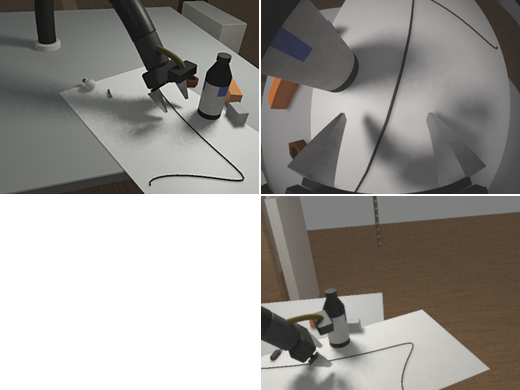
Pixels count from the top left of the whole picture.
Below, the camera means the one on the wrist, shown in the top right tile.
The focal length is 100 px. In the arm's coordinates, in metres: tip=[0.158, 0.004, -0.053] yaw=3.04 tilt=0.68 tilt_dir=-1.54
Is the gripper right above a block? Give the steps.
Block: at (281, 93)
Where the gripper would land if lowered straight down: (388, 115)
Error right in the picture ~ -0.166 m
Error up in the picture ~ 0.028 m
Picture right, in the arm's axes = (cos(yaw), sin(yaw)) = (cos(3.04), sin(3.04)) = (-0.995, 0.101)
Picture up, in the arm's axes = (-sin(yaw), cos(yaw)) = (-0.101, -0.995)
Move = error right * picture right + error up * picture up = -0.166 * (-0.995, 0.101) + 0.028 * (-0.101, -0.995) = (0.162, -0.045) m
Target = tip + move = (0.158, 0.004) + (0.162, -0.045) = (0.320, -0.041) m
Length of the move = sqrt(0.162**2 + (-0.045)**2) = 0.168 m
Lined up (within 0.02 m)? 0.168 >= 0.02, so no
